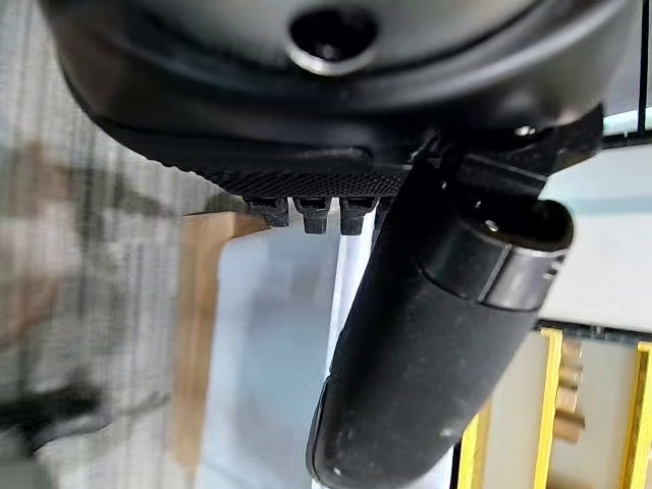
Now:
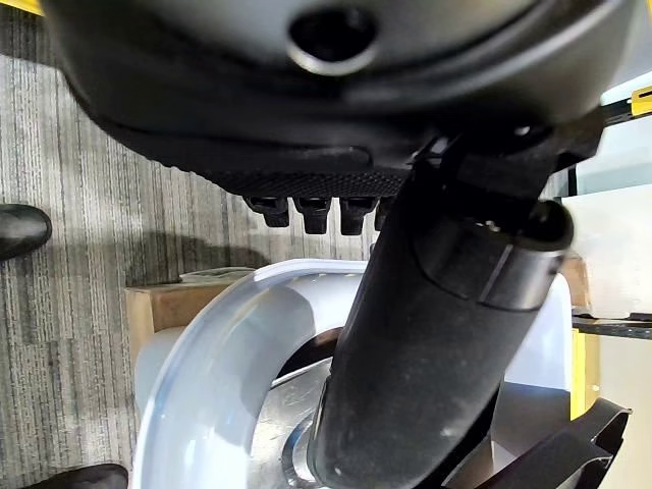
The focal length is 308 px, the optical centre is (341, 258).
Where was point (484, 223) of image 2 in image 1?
on the gripper
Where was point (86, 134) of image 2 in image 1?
hidden
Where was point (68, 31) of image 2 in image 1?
on the gripper
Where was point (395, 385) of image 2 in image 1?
on the gripper
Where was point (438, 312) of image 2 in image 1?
on the gripper
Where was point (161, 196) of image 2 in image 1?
hidden
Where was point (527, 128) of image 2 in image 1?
on the gripper
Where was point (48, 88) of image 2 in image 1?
hidden
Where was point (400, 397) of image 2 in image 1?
on the gripper
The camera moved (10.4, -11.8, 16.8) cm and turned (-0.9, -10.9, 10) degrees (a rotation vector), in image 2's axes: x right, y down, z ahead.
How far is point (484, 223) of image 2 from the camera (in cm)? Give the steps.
In image 1: it moves with the camera, so can't triangulate
Depth by eye ≈ 5.5 cm
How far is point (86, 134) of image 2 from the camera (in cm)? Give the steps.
In image 1: hidden, so can't triangulate
Depth by eye ≈ 49.7 cm
